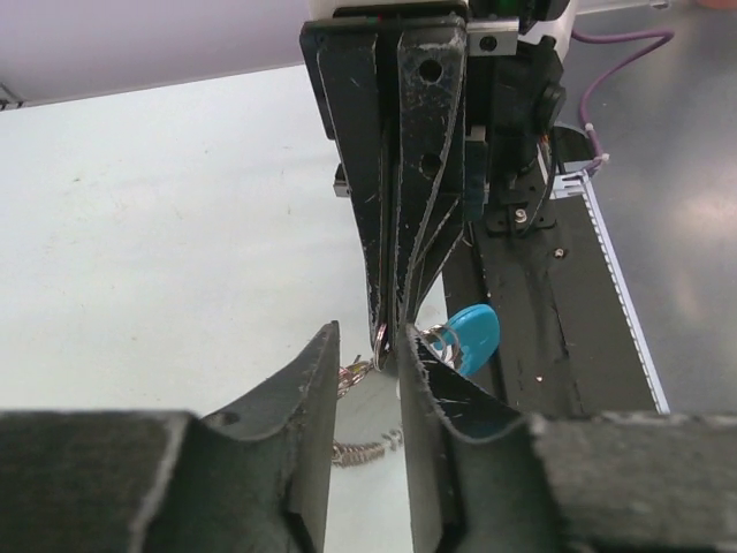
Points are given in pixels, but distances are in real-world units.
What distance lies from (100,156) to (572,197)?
24.42 inches

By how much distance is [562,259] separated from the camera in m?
0.438

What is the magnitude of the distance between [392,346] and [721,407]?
12.65 inches

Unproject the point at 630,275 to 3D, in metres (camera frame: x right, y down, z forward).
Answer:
(0.243, -0.004, 0.421)

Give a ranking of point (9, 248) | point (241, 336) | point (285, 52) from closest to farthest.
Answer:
point (241, 336)
point (9, 248)
point (285, 52)

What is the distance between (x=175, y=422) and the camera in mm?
36

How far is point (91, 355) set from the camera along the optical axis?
467 millimetres

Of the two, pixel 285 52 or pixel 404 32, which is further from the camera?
pixel 285 52

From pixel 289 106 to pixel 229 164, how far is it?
121 mm

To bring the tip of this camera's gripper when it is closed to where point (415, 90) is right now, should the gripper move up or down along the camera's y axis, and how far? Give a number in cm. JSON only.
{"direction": "up", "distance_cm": 8.6}

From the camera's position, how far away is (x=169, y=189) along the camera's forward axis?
0.574 metres

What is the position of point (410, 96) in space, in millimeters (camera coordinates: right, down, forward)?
(14, -67, 163)

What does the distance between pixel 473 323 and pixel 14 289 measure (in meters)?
0.578

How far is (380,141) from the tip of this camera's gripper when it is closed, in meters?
0.076

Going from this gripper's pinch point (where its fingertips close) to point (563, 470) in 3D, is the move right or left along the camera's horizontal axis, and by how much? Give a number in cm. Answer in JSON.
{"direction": "right", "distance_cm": 1.6}

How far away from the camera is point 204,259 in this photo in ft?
1.673

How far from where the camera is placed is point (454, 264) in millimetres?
461

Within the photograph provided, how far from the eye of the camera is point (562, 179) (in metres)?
0.488

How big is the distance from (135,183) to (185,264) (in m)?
0.169

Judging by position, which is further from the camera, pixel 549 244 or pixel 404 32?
pixel 549 244

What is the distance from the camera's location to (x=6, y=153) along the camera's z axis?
2.162 ft

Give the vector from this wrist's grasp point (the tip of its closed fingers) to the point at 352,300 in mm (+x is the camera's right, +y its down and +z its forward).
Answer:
(-18, 3, 308)

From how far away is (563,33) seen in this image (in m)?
0.368

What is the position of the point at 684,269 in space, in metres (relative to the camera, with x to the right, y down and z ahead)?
(0.292, -0.010, 0.417)

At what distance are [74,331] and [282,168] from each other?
0.980 ft

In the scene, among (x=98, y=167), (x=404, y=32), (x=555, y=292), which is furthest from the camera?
(x=98, y=167)

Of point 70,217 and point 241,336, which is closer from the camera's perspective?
point 241,336
